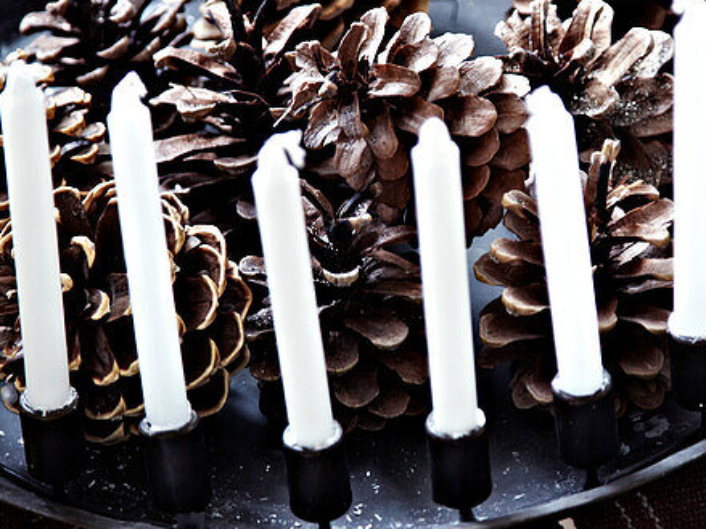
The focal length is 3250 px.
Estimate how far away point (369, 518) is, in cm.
91.7
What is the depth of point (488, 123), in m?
0.929
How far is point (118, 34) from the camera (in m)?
0.999
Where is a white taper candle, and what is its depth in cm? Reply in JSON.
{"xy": [148, 258], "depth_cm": 86.1}
